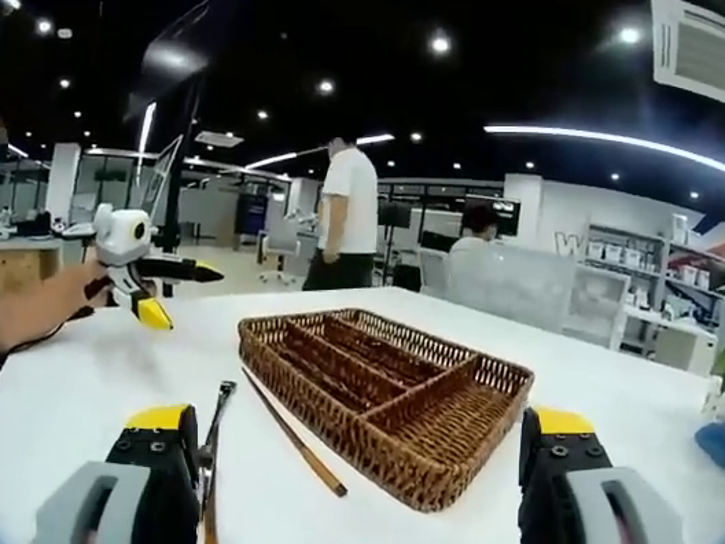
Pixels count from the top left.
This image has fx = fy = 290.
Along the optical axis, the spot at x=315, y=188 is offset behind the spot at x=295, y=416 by 5.50 m.
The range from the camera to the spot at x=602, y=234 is 3.37 m.
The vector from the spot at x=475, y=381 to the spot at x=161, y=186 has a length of 0.79 m.
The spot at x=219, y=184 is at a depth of 5.23 m.
